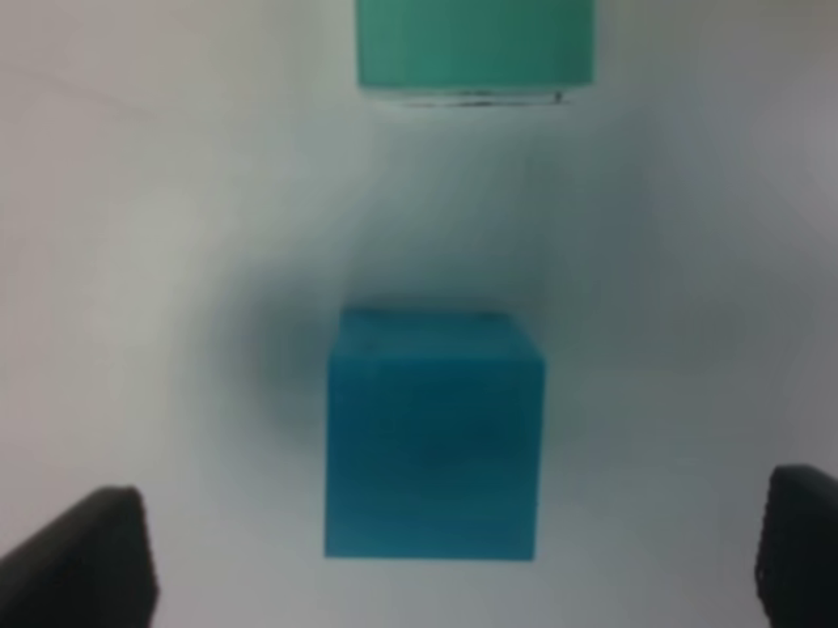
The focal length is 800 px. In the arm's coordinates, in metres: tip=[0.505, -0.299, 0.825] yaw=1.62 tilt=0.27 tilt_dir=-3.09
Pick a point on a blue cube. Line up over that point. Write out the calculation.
Blue cube: at (432, 433)
Where the gripper would land: (431, 466)
Gap right in the image ≈ 0.000 m
Gap up in the image ≈ 0.006 m
Image right, in the arm's axes = (cos(yaw), sin(yaw)) = (cos(1.62), sin(1.62)) = (-0.049, 0.999)
Image up, in the arm's axes = (-sin(yaw), cos(yaw)) = (-0.999, -0.049)
Move = gap right · image right + gap up · image up = 0.000 · (-0.049, 0.999) + 0.006 · (-0.999, -0.049) = (-0.006, 0.000) m
Goal = tip + move = (0.505, -0.299) + (-0.006, 0.000) = (0.499, -0.299) m
Length of the move = √((-0.006)² + 0.000²) = 0.006 m
Lined up to begin with (within 0.02 m)? 0.006 < 0.02, so yes
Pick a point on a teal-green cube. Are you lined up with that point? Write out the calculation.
Teal-green cube: at (474, 43)
Where the gripper would land: (431, 466)
Gap right in the image ≈ 0.006 m
Gap up in the image ≈ 0.072 m
Image right, in the arm's axes = (cos(yaw), sin(yaw)) = (cos(1.62), sin(1.62)) = (-0.049, 0.999)
Image up, in the arm's axes = (-sin(yaw), cos(yaw)) = (-0.999, -0.049)
Move = gap right · image right + gap up · image up = 0.006 · (-0.049, 0.999) + 0.072 · (-0.999, -0.049) = (-0.072, 0.002) m
Goal = tip + move = (0.505, -0.299) + (-0.072, 0.002) = (0.433, -0.297) m
Length of the move = √((-0.072)² + 0.002²) = 0.072 m
Lined up (within 0.02 m)? 0.072 ≥ 0.02, so no
